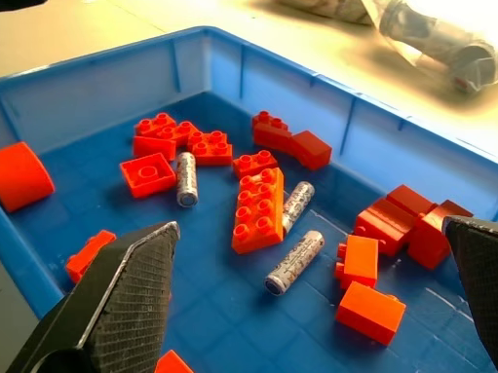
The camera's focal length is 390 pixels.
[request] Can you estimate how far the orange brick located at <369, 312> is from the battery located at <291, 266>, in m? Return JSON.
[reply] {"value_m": 0.048}
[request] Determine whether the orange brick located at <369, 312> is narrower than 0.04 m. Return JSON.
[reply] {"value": true}
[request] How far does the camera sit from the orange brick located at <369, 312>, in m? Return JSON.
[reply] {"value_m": 0.192}
